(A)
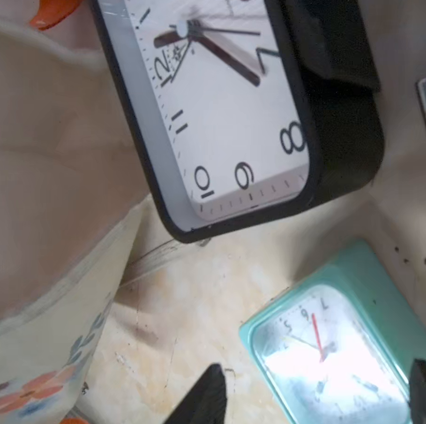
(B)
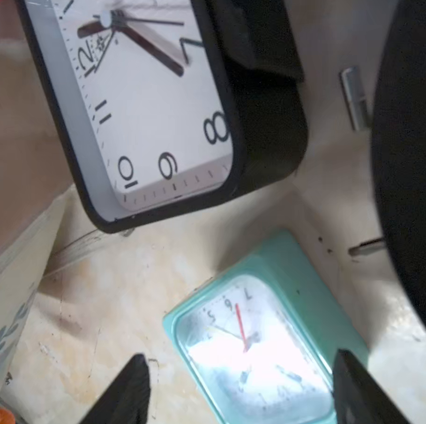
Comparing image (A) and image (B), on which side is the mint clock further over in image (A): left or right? Right.
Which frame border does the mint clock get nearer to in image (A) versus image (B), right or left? Right.
